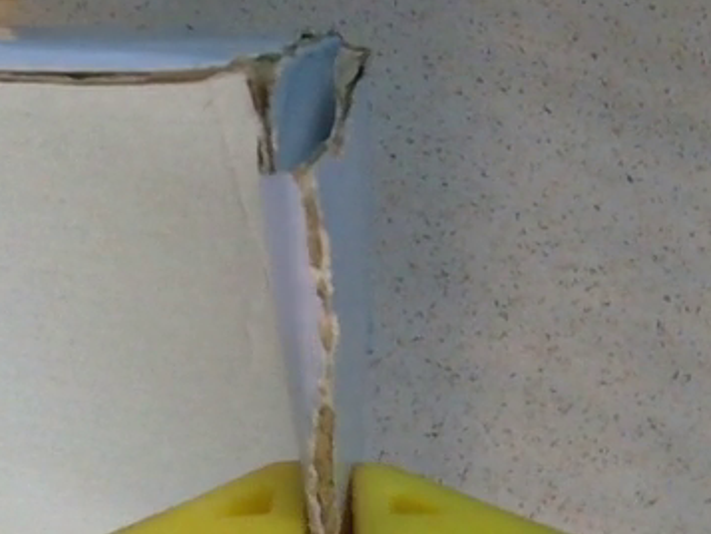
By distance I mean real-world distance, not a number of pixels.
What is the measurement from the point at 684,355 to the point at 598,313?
49 millimetres

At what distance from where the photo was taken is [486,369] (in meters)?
0.39

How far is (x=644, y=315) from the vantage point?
16.23 inches

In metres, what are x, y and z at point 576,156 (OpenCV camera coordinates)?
(0.119, -0.060, 0.425)

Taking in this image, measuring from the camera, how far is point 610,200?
42.3 cm

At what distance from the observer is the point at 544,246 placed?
0.41 meters

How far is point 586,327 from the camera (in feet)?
1.33

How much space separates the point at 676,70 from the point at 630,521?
0.25 m

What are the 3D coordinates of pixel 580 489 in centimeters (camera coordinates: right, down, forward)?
(10.8, 10.6, 38.8)

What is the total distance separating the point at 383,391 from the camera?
380mm

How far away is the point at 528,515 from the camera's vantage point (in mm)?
381

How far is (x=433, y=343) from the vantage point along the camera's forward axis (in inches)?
15.34

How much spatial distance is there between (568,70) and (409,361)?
0.19m

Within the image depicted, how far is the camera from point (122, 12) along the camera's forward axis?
397 mm

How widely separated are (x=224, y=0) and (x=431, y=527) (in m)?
0.38

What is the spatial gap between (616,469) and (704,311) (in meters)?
0.10

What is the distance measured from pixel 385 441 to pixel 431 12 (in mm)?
231

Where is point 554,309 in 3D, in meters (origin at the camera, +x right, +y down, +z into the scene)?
(0.101, 0.021, 0.404)
